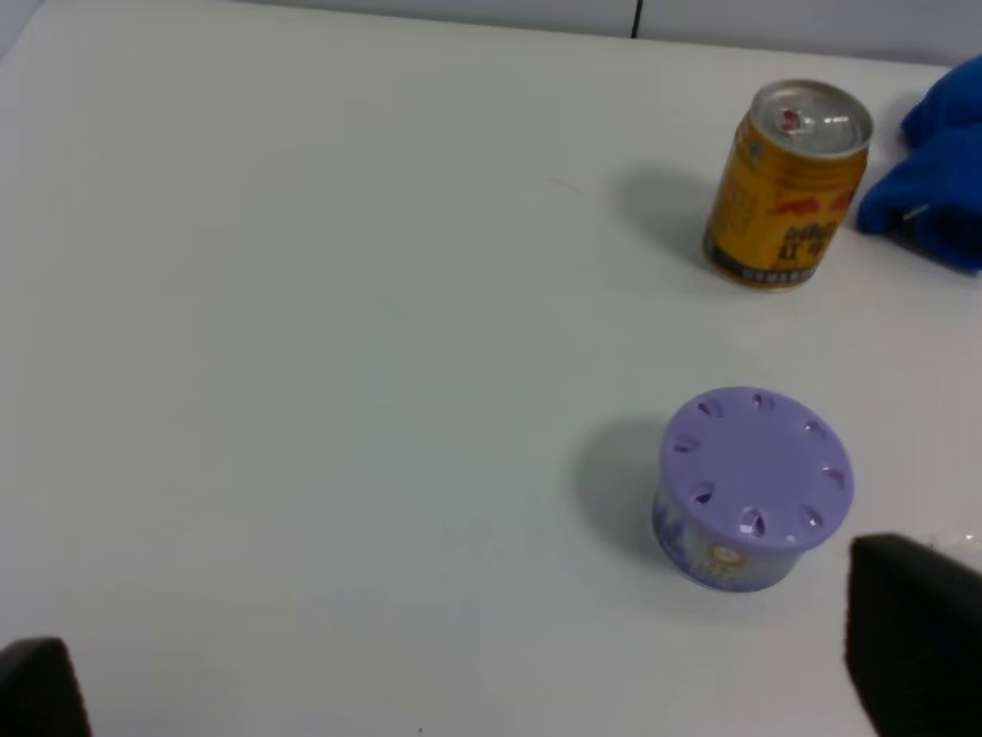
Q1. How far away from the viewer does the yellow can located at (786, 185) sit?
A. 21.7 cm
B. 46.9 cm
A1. B. 46.9 cm

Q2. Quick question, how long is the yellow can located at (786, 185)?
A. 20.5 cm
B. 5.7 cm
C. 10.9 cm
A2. C. 10.9 cm

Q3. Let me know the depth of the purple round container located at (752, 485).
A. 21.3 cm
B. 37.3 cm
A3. B. 37.3 cm

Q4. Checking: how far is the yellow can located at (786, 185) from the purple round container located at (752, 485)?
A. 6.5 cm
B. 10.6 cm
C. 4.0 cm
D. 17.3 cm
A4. D. 17.3 cm

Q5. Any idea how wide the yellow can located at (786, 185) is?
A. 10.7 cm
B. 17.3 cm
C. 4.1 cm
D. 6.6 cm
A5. D. 6.6 cm

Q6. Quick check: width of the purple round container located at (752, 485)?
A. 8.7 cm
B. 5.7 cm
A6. A. 8.7 cm

